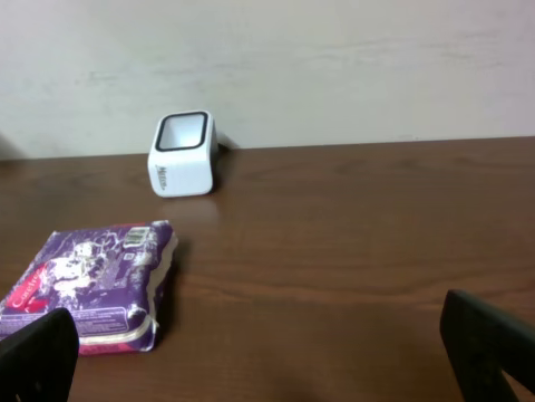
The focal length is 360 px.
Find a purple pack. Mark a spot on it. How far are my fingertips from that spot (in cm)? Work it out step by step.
Where the fingertips would meet: pixel (247, 332), depth ~ 9.5 cm
Purple pack: pixel (97, 271), depth ~ 30.0 cm
Ahead = object depth - fingertip depth = 30.0 - 9.5 = 20.5 cm
Right of the fingertips ~ -12.6 cm
Down from the fingertips ~ 2.5 cm
Distance = sqrt(ahead**2 + right**2 + down**2) = sqrt(20.5**2 + (-12.6)**2 + 2.5**2) = 24.2 cm
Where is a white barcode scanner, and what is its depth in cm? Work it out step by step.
Position in the image: (183, 150)
Opposite edges: (149, 154), (214, 154)
Size in the image = 214 - 149 = 65 px
Real size ~ 8.9 cm
Distance = focal length * real size / size in the image = 360 * 8.9 / 65 = 49.3 cm
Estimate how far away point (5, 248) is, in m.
0.461
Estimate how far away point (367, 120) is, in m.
0.570
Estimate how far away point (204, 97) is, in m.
0.602
